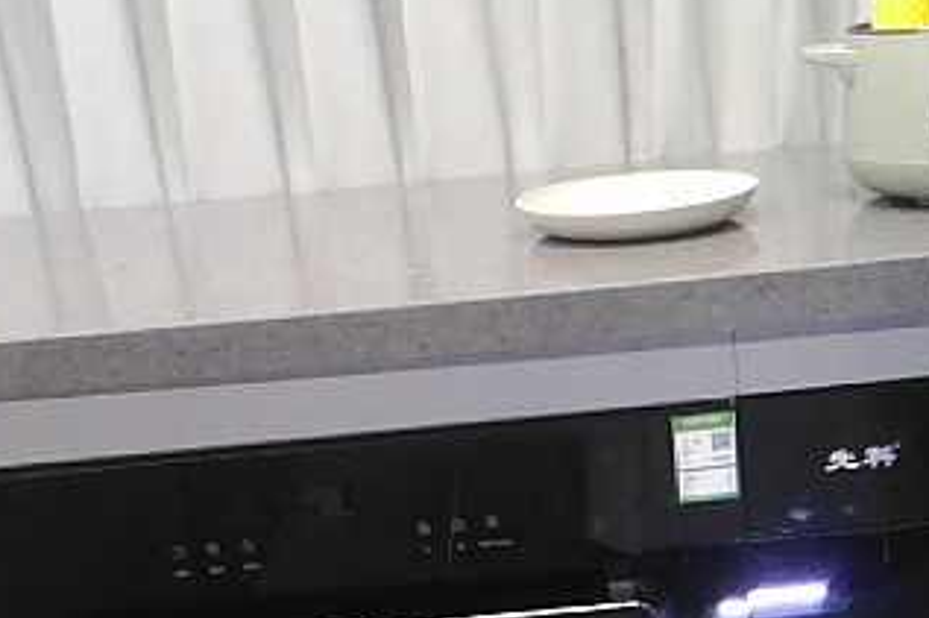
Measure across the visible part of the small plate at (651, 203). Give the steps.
Actual size ≈ 18.2 cm
Edges: (529, 216), (751, 194)
Size in pixels = √((751 − 529)² + (216 − 194)²) = 223 px
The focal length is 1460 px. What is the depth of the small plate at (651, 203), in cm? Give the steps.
Distance = focal length × actual size / size in pixels = 1460 × 18.2 / 223 = 119.2 cm
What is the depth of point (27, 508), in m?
1.02
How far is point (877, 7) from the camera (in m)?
1.25
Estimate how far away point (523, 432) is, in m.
1.02
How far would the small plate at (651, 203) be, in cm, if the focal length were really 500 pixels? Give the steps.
Distance = focal length × actual size / size in pixels = 500 × 18.2 / 223 = 40.8 cm
